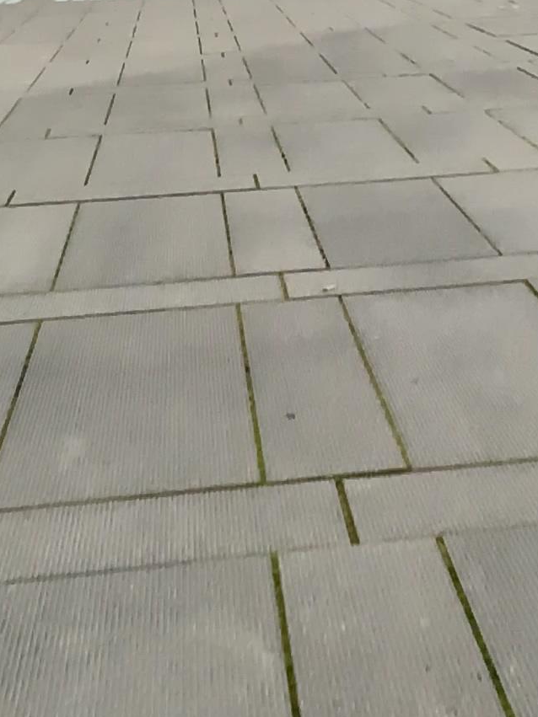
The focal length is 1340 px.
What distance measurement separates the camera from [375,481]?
3576 millimetres

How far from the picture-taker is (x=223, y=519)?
343 centimetres

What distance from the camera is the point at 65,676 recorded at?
277 centimetres

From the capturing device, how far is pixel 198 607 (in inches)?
118

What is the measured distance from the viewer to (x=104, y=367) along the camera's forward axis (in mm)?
4537

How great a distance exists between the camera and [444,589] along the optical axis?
2.99 m

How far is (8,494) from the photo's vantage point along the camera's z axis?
12.0 feet

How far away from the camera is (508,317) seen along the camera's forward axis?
4.80 meters
